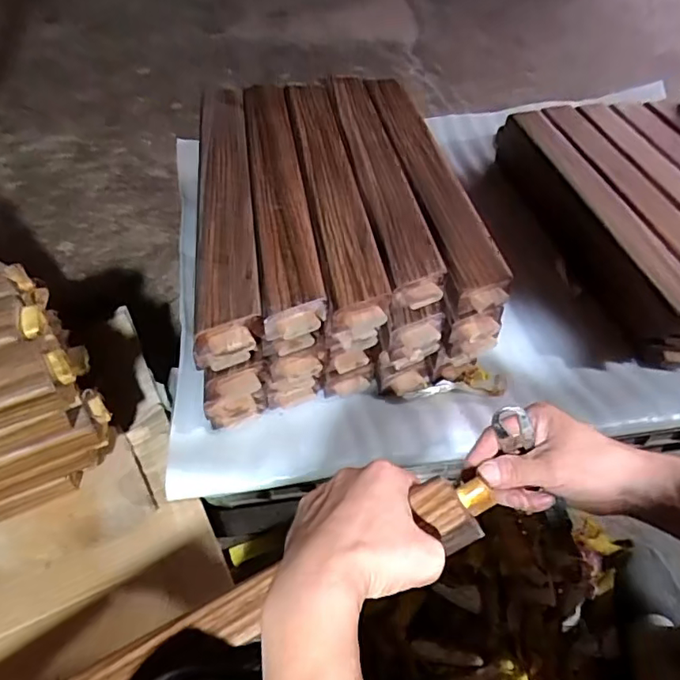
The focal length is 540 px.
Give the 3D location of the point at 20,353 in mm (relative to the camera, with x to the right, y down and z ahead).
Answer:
(-351, 14, 596)

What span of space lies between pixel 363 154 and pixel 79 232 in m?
0.86

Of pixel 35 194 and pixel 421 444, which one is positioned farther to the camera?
pixel 35 194

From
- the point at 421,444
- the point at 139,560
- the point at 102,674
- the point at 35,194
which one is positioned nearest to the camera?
the point at 102,674

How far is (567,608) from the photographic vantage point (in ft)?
2.43

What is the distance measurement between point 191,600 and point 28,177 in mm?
1511

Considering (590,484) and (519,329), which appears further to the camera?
(519,329)

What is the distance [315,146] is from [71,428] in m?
0.59

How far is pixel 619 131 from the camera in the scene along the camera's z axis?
119.1cm

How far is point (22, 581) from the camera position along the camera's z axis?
62.5 centimetres

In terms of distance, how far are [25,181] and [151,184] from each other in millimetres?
398

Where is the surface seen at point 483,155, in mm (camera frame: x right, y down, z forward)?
(368, -474, 1391)

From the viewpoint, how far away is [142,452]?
0.75m

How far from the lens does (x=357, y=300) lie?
0.66 metres

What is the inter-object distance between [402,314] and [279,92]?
2.033 feet

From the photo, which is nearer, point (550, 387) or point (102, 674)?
point (102, 674)

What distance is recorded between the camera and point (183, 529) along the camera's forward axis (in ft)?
2.17

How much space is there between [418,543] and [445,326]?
0.43 m

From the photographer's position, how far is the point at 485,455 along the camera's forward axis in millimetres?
434

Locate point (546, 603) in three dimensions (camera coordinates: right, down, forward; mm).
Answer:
(272, 346, 712)

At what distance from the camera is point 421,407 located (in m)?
0.78

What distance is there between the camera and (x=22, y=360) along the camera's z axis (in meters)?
0.58

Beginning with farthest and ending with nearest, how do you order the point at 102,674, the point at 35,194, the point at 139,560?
the point at 35,194 > the point at 139,560 > the point at 102,674
